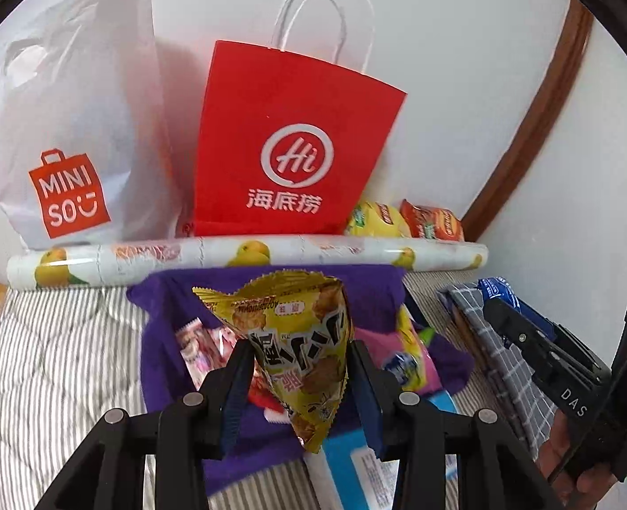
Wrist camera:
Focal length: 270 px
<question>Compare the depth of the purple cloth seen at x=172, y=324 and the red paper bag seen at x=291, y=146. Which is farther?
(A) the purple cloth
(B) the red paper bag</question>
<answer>B</answer>
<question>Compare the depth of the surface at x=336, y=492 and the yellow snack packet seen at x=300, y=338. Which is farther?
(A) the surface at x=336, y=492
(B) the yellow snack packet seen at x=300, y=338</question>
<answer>A</answer>
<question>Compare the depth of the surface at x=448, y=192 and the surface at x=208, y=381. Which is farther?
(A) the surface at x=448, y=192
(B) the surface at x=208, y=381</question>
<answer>A</answer>
